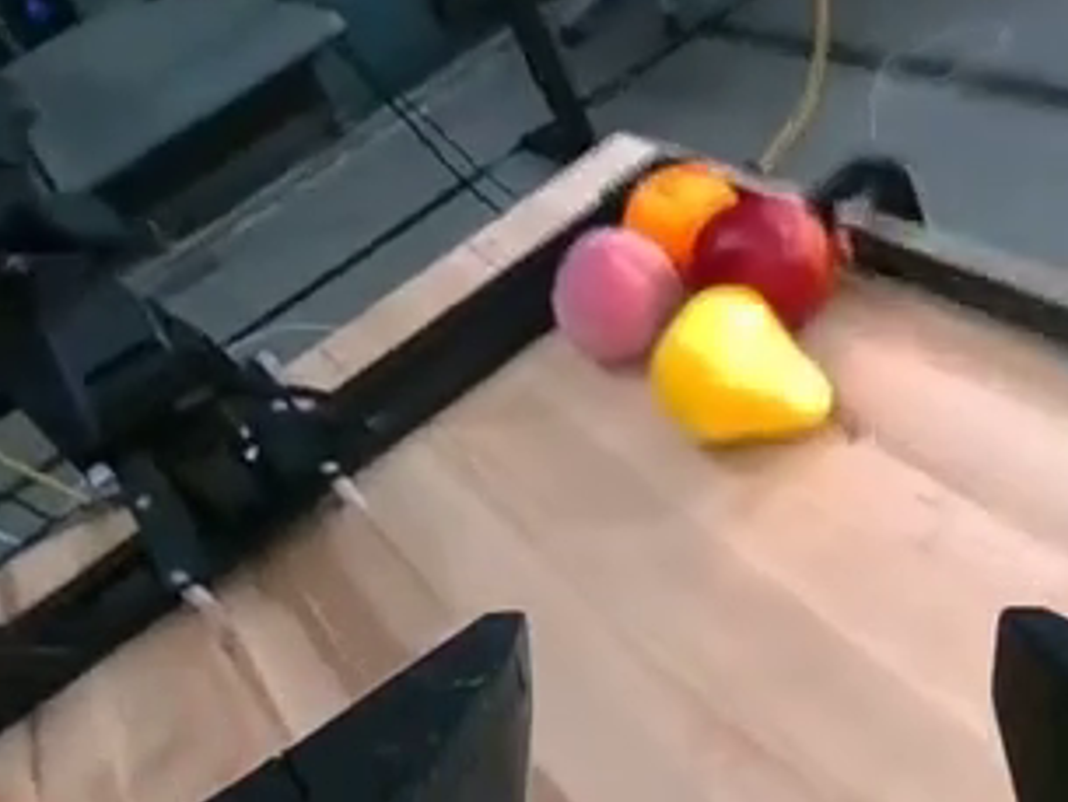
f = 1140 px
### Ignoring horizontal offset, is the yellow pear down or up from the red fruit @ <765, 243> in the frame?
down

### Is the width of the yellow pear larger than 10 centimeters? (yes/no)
No

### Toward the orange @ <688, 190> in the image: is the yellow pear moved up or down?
up

